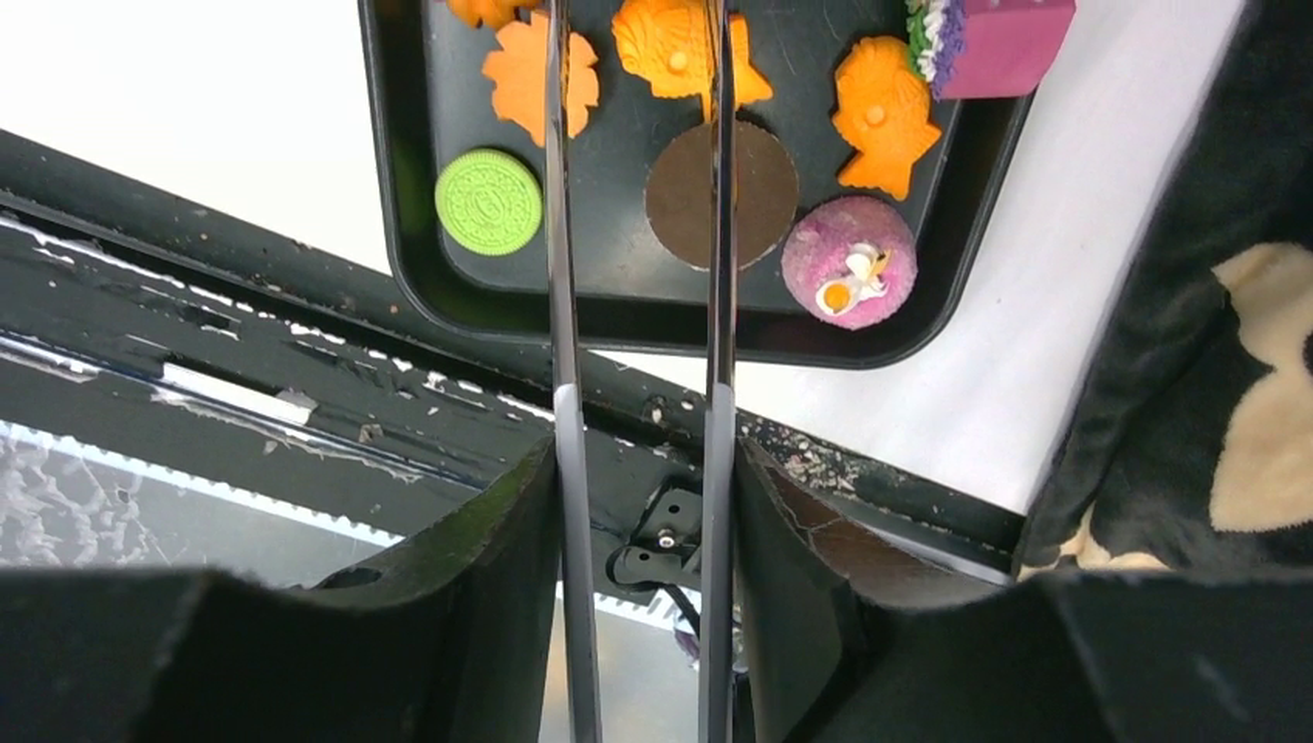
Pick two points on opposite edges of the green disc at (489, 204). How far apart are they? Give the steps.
Actual size ~ 4.5 cm
Endpoints: (489, 147), (489, 256)
Apparent size = 256 - 147 = 109 px
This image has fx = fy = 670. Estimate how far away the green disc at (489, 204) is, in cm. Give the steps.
Distance from the camera = focal length * actual size / apparent size = 670 * 4.5 / 109 = 27.7 cm
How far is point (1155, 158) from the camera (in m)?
0.28
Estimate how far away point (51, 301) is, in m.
0.31
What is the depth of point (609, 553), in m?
0.38
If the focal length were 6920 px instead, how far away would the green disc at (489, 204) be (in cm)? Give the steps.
Distance from the camera = focal length * actual size / apparent size = 6920 * 4.5 / 109 = 285.7 cm
